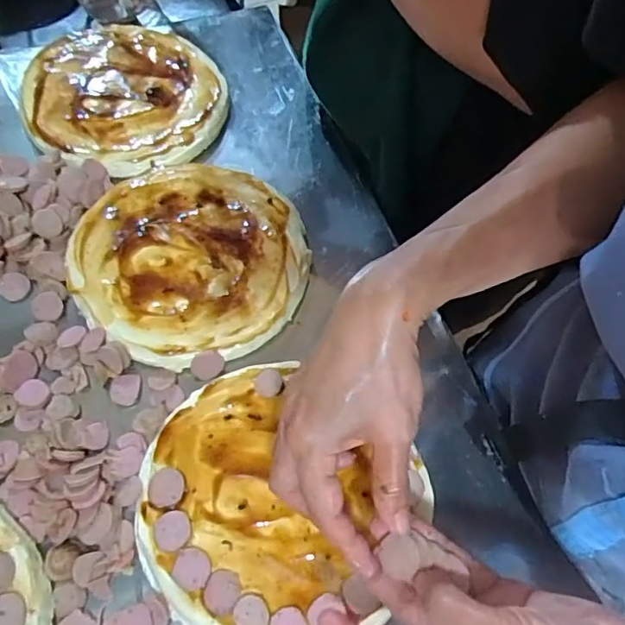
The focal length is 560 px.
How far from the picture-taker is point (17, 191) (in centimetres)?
49.5

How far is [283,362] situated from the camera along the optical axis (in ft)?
1.496

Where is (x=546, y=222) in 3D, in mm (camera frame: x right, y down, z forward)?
(126, -48, 302)

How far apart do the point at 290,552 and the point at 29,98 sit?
1.610 feet

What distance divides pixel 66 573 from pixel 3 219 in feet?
0.959

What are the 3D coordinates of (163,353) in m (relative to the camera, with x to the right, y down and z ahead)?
(-0.118, 0.032, 0.445)

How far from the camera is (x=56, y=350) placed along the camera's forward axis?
448 mm

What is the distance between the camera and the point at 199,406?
1.401 ft

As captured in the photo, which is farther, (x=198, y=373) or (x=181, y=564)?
(x=198, y=373)

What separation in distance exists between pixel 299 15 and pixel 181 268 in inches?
48.36

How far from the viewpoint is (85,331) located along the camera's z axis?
457mm

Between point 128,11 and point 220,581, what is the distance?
0.691m

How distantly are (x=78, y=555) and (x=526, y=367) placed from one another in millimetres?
325

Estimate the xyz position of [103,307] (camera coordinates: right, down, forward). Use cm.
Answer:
(-16.9, -0.4, 45.3)

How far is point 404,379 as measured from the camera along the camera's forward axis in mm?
275

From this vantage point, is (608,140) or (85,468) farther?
(85,468)

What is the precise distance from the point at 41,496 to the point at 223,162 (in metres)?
0.339

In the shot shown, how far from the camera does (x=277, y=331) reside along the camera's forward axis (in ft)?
1.540

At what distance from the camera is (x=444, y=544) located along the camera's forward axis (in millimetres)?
307

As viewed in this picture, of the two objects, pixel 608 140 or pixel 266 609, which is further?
pixel 266 609

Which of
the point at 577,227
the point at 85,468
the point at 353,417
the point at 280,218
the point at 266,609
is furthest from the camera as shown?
the point at 280,218

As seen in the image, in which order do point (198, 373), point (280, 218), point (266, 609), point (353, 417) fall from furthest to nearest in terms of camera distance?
point (280, 218)
point (198, 373)
point (266, 609)
point (353, 417)

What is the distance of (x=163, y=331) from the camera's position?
45.2cm
